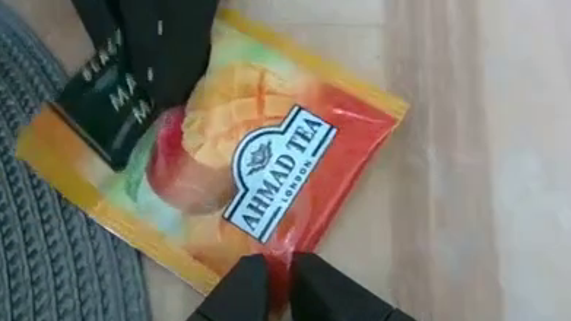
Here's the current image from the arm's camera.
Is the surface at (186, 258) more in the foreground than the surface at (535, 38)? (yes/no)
yes
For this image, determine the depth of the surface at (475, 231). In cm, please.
10.5
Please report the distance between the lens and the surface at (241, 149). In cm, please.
10.6
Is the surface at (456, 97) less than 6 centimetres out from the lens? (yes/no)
no
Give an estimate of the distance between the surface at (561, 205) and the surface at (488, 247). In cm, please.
2.1
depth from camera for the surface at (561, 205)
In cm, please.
11.0
